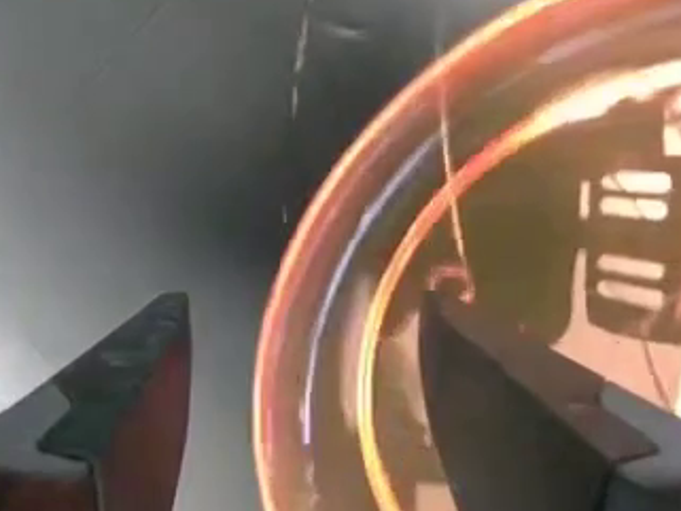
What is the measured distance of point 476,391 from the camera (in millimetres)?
92

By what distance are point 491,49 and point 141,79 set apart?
0.201 feet

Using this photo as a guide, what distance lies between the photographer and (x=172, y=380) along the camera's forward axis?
84mm

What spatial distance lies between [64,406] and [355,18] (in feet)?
0.264

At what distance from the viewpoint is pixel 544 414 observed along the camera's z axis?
0.250 ft

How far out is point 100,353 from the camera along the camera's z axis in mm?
77

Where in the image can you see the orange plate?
(323,342)

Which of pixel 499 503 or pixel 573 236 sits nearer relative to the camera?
pixel 499 503

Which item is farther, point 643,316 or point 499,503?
point 643,316

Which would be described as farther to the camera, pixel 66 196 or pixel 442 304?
pixel 66 196

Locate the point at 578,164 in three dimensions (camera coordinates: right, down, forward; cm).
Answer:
(3.8, -1.5, 11.7)

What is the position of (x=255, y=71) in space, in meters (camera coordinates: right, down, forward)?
(-0.015, -0.033, 0.120)

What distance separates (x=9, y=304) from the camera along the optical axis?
5.43 inches

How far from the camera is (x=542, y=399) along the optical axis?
0.077 metres

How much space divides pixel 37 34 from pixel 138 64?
0.021 metres

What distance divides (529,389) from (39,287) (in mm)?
101

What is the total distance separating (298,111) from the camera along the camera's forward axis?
0.121 metres

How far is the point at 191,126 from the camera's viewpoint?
12.4 centimetres
